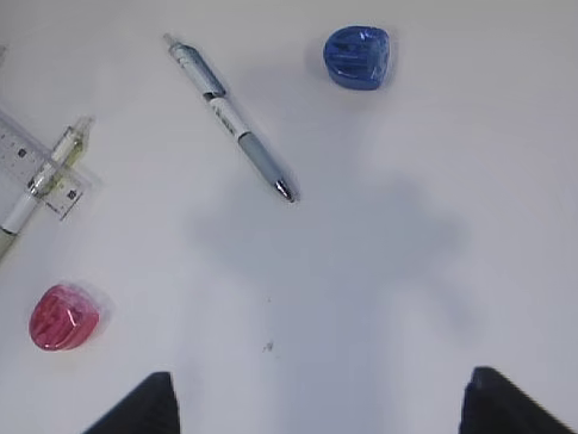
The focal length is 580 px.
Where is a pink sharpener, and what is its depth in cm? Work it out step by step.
Position in the image: (63, 317)
Opposite edges: (40, 299), (86, 339)
Size in the image = √((86 - 40)² + (339 - 299)²) = 61 px
Actual size ≈ 4.0 cm
Depth = focal length · actual size / size in the image = 580 · 4.0 / 61 = 38.0 cm
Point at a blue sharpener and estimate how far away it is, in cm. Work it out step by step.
Position in the image: (355, 57)
Opposite edges: (322, 58), (391, 58)
Size in the image = 391 - 322 = 69 px
Actual size ≈ 4.4 cm
Depth = focal length · actual size / size in the image = 580 · 4.4 / 69 = 37.0 cm
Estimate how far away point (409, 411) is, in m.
0.358
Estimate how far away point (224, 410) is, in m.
0.377
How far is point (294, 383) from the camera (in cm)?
37.1
